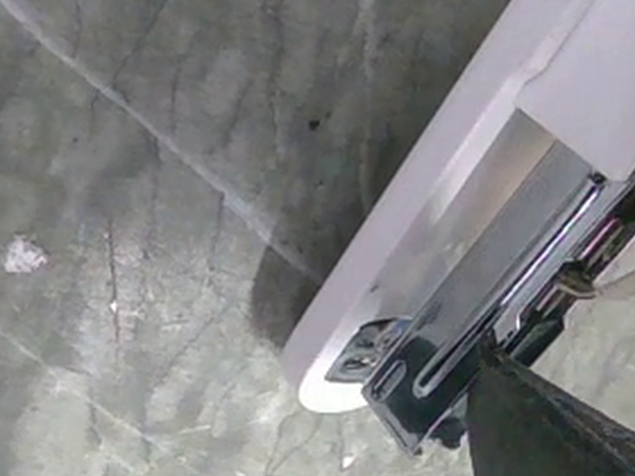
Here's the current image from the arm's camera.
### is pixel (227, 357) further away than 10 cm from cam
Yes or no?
yes

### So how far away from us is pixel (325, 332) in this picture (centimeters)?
15.8 cm

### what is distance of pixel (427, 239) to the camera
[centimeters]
14.8 cm

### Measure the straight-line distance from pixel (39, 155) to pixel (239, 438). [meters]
0.068 m

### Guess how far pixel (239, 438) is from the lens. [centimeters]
17.9 cm

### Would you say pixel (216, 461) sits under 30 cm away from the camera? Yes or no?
yes

